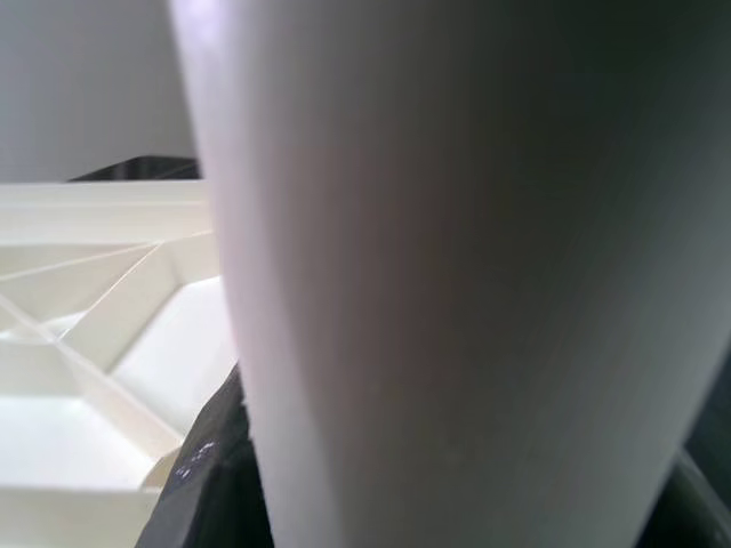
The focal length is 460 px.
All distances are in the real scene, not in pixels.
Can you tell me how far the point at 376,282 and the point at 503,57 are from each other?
0.087 feet

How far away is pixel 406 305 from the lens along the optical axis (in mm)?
53

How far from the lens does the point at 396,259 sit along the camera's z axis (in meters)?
0.05

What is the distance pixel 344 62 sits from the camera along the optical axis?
0.161ft

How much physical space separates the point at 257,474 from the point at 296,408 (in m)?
0.01

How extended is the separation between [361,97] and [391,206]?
0.039ft

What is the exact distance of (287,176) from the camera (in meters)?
0.05

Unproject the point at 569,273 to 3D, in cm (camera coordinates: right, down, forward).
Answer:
(2.2, 0.1, 4.9)

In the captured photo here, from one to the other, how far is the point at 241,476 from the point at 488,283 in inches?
1.60

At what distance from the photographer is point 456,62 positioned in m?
0.05

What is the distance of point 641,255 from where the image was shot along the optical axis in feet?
0.16

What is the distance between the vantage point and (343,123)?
0.05 meters

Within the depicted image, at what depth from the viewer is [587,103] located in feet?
0.15

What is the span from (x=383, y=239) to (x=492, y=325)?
1.5cm

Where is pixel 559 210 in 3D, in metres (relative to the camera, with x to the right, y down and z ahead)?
(0.020, -0.006, 0.047)

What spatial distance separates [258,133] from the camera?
2.46 inches

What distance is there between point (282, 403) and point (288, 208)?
27 millimetres

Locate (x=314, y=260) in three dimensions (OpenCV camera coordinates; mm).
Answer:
(-6, -1, 54)
